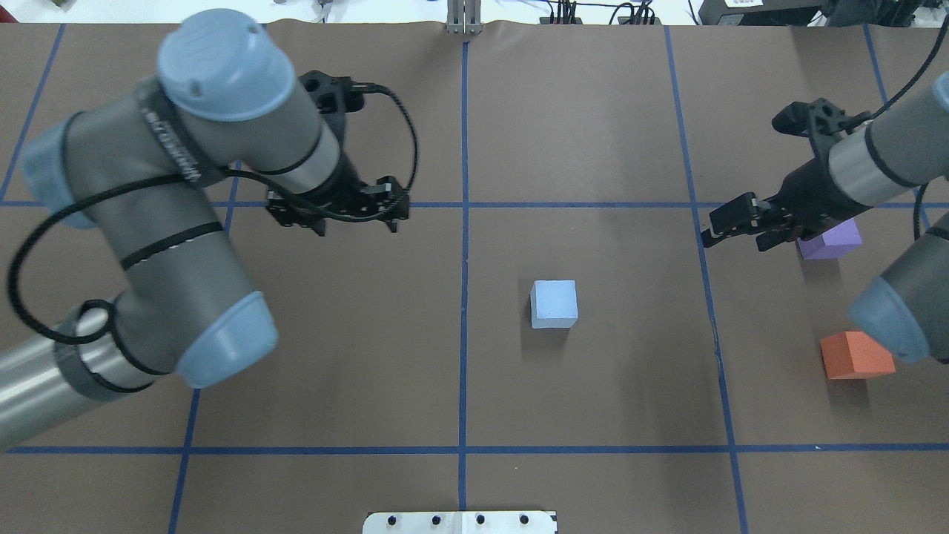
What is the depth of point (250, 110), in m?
0.357
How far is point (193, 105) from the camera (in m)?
0.342
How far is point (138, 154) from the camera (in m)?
0.357
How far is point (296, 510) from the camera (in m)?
0.728
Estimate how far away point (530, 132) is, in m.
0.952
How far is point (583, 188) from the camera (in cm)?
91.6
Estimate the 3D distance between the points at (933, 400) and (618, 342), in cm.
48.2
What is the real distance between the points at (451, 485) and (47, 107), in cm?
98.6
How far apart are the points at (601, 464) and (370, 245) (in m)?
0.497
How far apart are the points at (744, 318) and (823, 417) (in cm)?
18.0
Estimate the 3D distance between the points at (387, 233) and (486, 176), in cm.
20.2
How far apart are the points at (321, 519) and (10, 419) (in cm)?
42.6
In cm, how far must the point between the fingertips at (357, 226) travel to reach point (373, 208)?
7.7
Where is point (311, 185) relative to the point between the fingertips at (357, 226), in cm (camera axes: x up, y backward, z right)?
2.3, 18.1, 0.0
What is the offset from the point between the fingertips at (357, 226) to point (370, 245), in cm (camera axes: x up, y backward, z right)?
-1.4, -22.0, -2.9
